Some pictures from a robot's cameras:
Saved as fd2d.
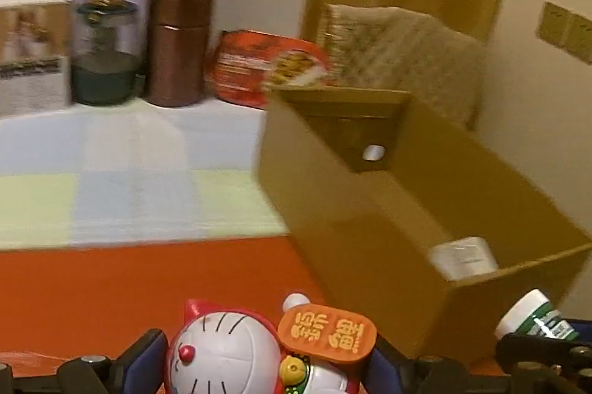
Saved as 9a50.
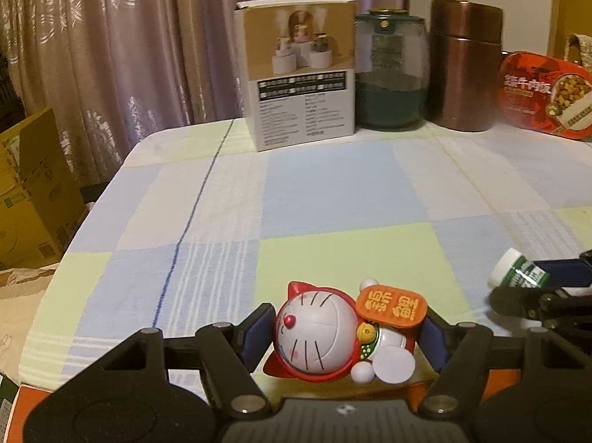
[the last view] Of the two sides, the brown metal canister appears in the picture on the right.
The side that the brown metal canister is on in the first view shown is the left.
